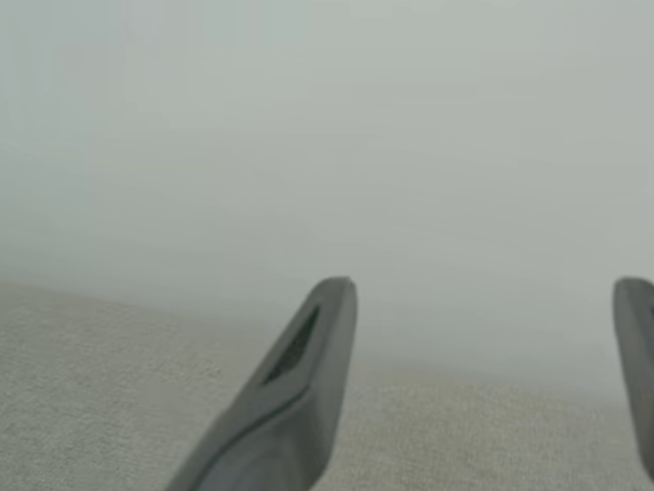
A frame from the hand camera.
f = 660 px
- Is the spot at 430,401 at a shallower depth than the spot at 182,114? (yes/no)
- Yes.
- depth of the spot at 96,9
- 68.0 centimeters.
- What's the distance from my viewpoint to the spot at 234,43?
- 63.9 centimeters.
- The spot at 608,236 — depth?
- 57.4 centimeters.
- Camera distance of the spot at 23,214?
- 81.3 centimeters.
- At what distance from the camera does the spot at 439,352 appear?
- 68.0 centimeters.
- How far is the spot at 96,9 to the spot at 23,214?
- 25.9 centimeters.
